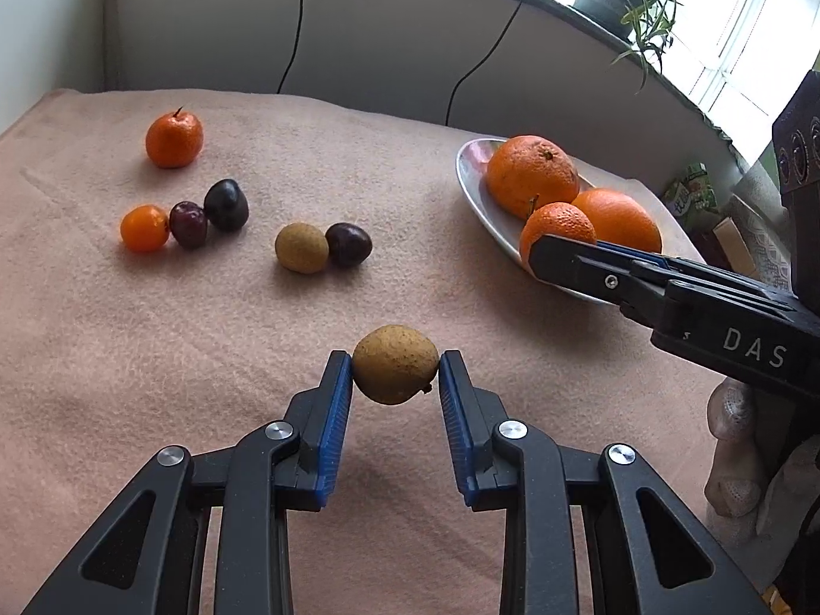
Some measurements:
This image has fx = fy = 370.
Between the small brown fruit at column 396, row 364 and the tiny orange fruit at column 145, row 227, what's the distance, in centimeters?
13.9 centimeters

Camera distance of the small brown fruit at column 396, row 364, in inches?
4.4 inches

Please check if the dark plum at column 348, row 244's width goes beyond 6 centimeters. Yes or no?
No

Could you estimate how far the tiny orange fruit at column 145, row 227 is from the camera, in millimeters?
150 millimeters

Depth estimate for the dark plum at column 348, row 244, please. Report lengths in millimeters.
184 millimeters

